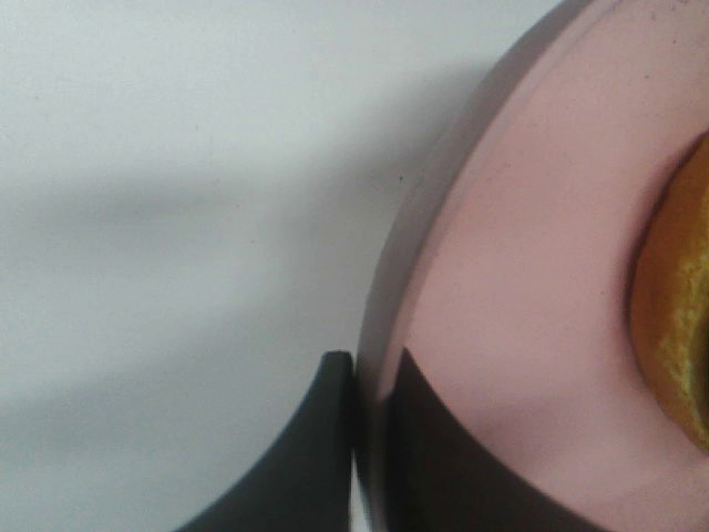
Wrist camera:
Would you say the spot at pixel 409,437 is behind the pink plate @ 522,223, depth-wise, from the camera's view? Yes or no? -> No
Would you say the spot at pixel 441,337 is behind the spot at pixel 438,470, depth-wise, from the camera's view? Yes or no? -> Yes
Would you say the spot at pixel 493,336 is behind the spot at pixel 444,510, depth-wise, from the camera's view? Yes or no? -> Yes
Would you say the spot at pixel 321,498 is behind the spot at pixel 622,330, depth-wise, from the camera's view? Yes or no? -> No
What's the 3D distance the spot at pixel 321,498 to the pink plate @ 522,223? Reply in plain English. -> The Euclidean distance from the spot at pixel 321,498 to the pink plate @ 522,223 measures 80mm.
